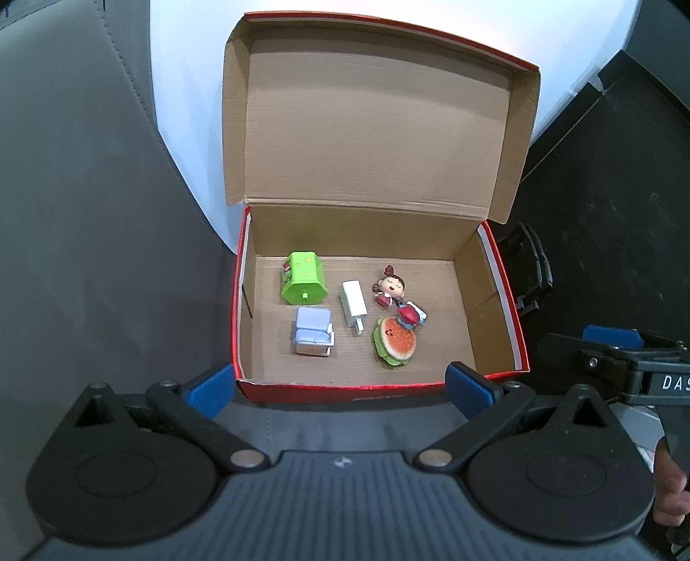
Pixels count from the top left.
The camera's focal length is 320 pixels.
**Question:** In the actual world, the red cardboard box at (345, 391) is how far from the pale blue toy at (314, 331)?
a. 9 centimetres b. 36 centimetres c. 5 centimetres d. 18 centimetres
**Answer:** a

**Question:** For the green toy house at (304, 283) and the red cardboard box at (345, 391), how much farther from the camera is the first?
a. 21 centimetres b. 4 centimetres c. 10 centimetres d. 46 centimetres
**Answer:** c

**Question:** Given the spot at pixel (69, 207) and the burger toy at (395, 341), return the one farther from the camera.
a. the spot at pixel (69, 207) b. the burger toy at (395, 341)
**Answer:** b

